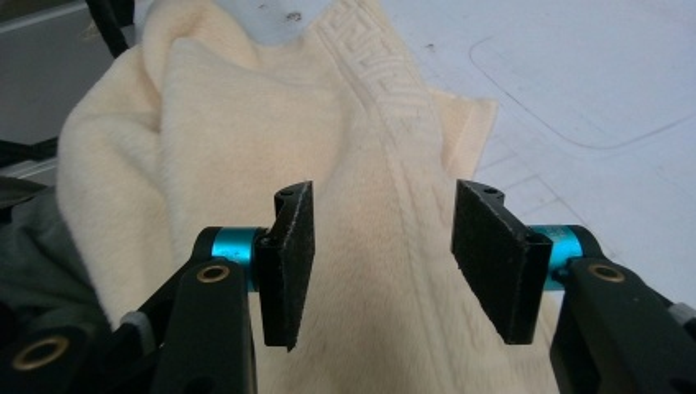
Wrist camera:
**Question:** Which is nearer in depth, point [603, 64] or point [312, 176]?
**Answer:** point [312, 176]

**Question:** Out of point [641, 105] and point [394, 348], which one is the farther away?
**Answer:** point [641, 105]

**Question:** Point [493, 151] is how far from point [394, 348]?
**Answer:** 13.9 centimetres

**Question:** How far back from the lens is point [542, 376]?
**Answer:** 14.9 centimetres

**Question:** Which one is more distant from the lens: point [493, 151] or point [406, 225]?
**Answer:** point [493, 151]

